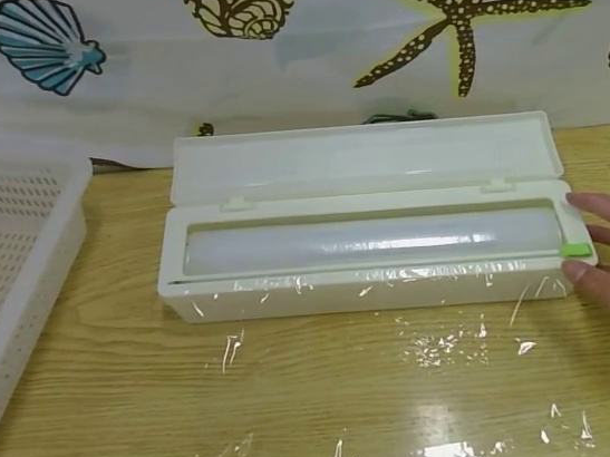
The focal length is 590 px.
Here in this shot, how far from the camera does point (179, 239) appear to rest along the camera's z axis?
19.34 inches

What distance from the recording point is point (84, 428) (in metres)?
0.494

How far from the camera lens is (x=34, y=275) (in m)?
0.455

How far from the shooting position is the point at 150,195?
2.038ft

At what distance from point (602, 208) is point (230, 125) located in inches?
13.95

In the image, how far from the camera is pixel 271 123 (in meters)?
0.590

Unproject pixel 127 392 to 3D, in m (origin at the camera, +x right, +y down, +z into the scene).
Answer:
(-0.146, 0.148, 0.506)

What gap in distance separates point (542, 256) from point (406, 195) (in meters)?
0.121

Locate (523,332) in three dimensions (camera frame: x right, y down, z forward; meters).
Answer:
(0.185, 0.096, 0.499)

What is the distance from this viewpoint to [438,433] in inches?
18.36

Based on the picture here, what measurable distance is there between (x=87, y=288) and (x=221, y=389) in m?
0.168

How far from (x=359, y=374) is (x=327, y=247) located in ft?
0.389

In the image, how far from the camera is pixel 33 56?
1.651 ft

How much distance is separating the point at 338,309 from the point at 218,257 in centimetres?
10.9

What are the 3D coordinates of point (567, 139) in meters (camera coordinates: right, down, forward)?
(0.280, -0.106, 0.615)

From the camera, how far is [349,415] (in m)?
0.482

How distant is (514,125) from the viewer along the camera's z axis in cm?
50.6
